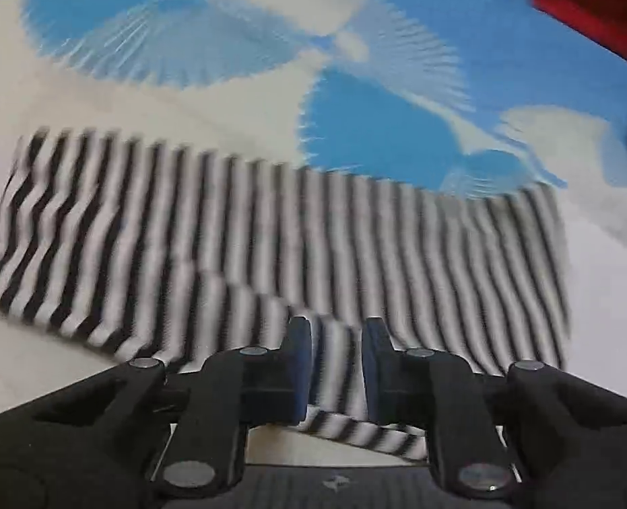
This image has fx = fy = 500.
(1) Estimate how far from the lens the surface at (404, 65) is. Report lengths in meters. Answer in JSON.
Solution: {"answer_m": 0.428}
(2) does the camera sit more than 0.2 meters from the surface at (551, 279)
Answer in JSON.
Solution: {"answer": true}
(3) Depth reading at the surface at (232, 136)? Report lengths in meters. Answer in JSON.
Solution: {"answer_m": 0.331}
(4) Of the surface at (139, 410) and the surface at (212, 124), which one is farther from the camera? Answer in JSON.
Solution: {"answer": "surface at (212, 124)"}
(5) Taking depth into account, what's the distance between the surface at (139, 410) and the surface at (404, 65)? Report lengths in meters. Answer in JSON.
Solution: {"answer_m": 0.416}
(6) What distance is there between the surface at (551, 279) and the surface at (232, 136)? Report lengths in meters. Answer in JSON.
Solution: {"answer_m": 0.244}
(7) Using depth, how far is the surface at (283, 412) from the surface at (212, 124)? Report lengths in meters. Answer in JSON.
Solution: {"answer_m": 0.268}
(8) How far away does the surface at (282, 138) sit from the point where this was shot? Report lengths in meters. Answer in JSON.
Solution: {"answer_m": 0.341}
